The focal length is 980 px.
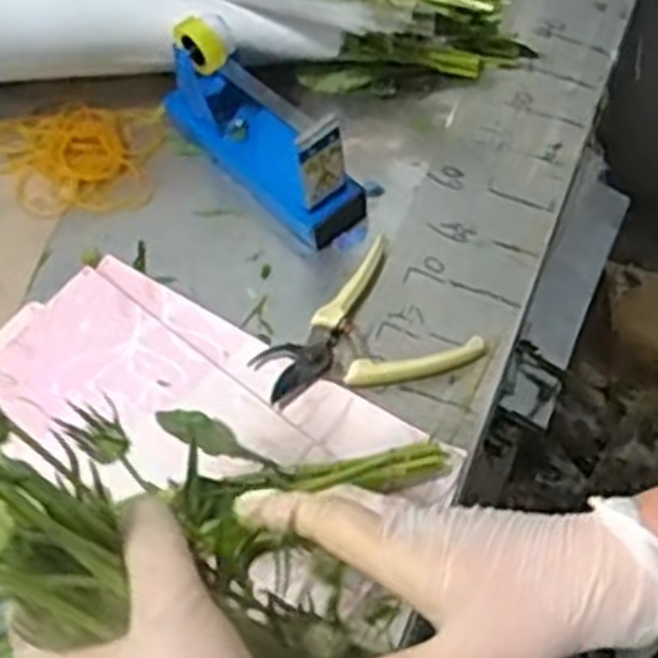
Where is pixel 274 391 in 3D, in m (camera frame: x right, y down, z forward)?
(-0.038, 0.045, 0.736)

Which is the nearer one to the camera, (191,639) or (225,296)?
(191,639)

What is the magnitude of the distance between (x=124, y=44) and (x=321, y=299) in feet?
0.88

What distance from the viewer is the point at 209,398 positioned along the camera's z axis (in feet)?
2.43

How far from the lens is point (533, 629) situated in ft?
1.25

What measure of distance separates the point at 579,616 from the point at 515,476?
3.054 ft

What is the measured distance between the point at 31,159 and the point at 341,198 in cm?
27.4

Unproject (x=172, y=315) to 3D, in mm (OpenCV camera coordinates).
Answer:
(-118, -12, 774)

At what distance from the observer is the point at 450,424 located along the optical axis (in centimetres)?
71.7

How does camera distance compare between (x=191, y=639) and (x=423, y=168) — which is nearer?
(x=191, y=639)

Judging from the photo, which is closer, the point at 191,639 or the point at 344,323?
the point at 191,639

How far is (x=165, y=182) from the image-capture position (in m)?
0.83

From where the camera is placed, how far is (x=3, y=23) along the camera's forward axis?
0.79 metres

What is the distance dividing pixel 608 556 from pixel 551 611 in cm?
3.0

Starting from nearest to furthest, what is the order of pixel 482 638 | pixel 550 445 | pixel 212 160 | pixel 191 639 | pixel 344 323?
1. pixel 191 639
2. pixel 482 638
3. pixel 344 323
4. pixel 212 160
5. pixel 550 445

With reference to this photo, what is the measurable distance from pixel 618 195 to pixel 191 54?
74.5 centimetres

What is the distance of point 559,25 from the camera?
862 mm

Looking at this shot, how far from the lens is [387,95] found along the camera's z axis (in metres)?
0.86

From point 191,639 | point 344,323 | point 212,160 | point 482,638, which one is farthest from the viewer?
point 212,160

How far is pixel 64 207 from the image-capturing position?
0.83 metres

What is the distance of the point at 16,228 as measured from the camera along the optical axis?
83.7 centimetres

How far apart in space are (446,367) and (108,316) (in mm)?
262

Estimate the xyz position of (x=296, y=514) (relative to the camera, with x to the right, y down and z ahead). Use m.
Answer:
(-0.012, 0.075, 0.417)
